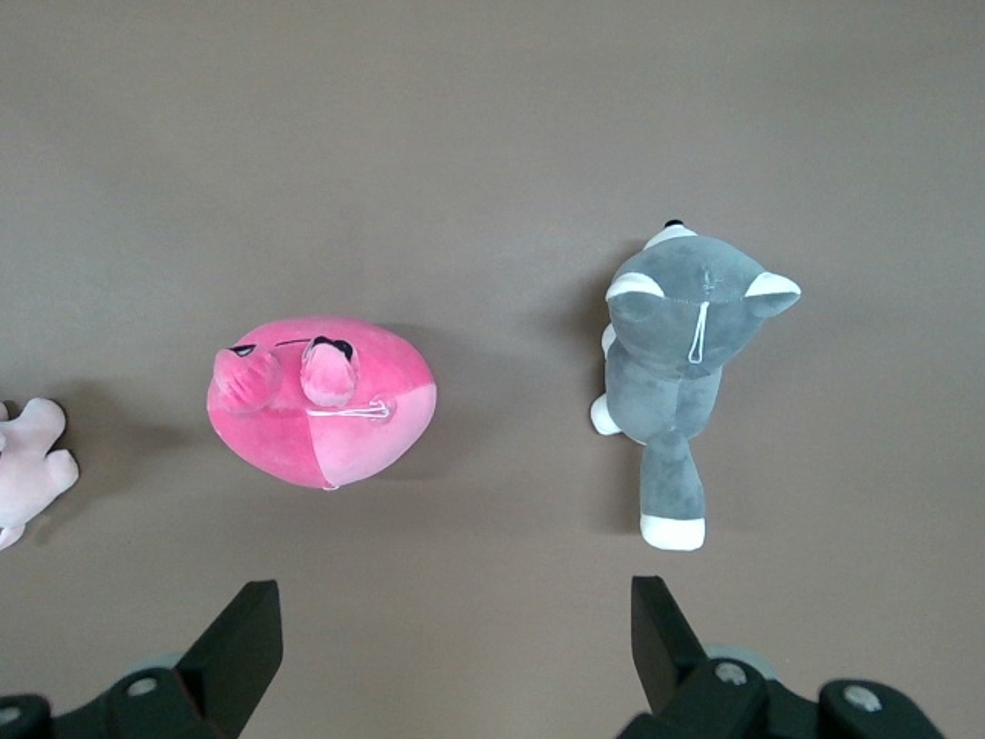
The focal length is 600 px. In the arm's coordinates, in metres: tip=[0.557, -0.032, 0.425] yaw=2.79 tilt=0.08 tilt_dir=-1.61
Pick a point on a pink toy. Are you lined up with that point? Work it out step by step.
Pink toy: at (319, 399)
Where the gripper would land: (492, 412)
Error right in the image: about -0.114 m
Error up in the image: about 0.033 m
Image right, in the arm's axes = (cos(yaw), sin(yaw)) = (cos(2.79), sin(2.79)) = (-0.939, 0.344)
Image up, in the arm's axes = (-sin(yaw), cos(yaw)) = (-0.344, -0.939)
Move = error right * image right + error up * image up = -0.114 * (-0.939, 0.344) + 0.033 * (-0.344, -0.939) = (0.096, -0.070) m
New position = tip + move = (0.557, -0.032) + (0.096, -0.070) = (0.653, -0.102) m
Distance to move = sqrt(0.096^2 + (-0.070)^2) = 0.119 m
Lined up (within 0.02 m)? 0.119 >= 0.02, so no
